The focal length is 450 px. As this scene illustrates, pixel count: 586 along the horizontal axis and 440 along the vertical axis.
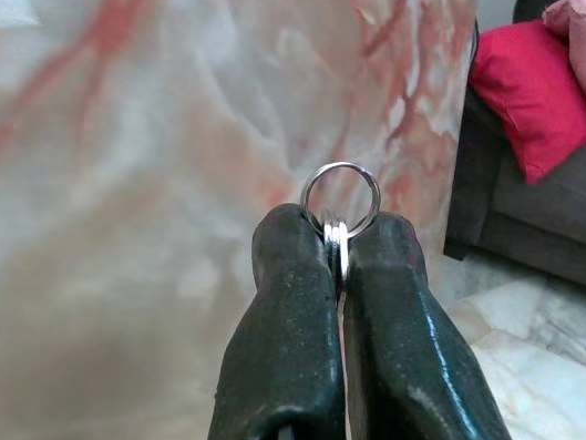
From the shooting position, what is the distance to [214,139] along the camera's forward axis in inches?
7.43

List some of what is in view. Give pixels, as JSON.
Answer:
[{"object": "key ring", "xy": [340, 198]}]

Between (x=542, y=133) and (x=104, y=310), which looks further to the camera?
(x=542, y=133)

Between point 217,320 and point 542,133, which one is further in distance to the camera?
point 542,133

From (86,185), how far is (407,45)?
25.2 cm

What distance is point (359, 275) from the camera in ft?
0.254

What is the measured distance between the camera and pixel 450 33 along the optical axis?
38.2cm

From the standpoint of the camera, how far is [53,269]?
146 millimetres

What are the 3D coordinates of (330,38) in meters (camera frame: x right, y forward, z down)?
(0.021, 0.237, -0.097)

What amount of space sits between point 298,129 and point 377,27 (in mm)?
95

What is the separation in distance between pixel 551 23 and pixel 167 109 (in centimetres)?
114.0

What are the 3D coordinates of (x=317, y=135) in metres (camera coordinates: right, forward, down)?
(0.014, 0.251, -0.048)

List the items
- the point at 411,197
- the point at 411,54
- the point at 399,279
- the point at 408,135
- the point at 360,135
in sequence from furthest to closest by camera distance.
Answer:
the point at 411,197 > the point at 408,135 > the point at 411,54 > the point at 360,135 > the point at 399,279

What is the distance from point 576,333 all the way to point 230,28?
119.7cm

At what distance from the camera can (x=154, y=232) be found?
176 mm

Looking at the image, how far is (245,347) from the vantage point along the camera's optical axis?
63 mm

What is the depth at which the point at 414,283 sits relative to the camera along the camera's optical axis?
71 mm

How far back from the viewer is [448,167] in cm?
48.7
